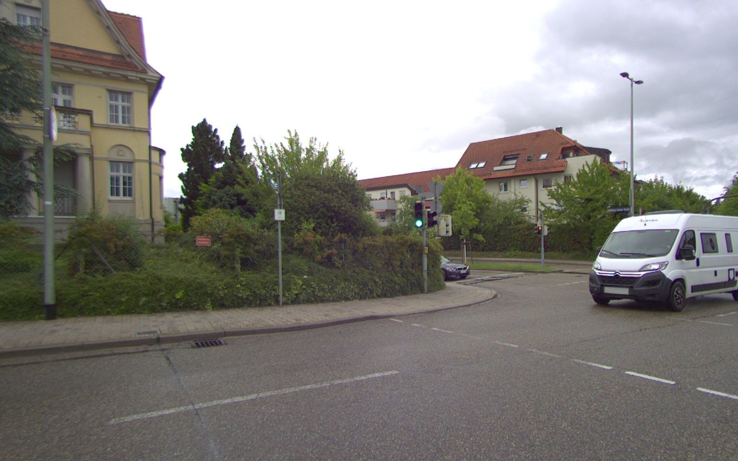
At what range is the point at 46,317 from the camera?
748 cm

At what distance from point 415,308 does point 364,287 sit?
208 centimetres

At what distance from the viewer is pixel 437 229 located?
1819 centimetres

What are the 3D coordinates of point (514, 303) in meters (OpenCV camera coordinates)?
(3.92, 1.89, 11.11)

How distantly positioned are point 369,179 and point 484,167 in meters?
23.2

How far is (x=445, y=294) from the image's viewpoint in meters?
12.7

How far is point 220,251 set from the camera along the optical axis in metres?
9.20

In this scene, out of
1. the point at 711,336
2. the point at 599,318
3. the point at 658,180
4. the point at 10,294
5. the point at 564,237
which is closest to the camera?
the point at 711,336

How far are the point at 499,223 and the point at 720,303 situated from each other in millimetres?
31670

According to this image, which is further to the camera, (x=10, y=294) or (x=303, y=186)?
(x=303, y=186)

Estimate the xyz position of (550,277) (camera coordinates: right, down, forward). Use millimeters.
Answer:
(8905, 2216, 20272)

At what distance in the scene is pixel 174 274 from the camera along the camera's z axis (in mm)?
8725

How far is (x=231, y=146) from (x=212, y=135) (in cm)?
393

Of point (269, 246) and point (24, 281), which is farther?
point (269, 246)

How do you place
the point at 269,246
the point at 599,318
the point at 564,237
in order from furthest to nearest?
the point at 564,237 → the point at 269,246 → the point at 599,318

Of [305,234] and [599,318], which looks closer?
[599,318]

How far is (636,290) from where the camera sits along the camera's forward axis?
35.2 ft

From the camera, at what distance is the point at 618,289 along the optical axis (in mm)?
11069

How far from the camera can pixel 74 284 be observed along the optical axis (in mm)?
7898

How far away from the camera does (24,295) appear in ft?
24.5

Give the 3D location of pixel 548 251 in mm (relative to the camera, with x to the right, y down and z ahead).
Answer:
(16391, 1834, 37836)

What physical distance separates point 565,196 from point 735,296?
83.1 ft

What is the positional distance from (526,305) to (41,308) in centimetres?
1048
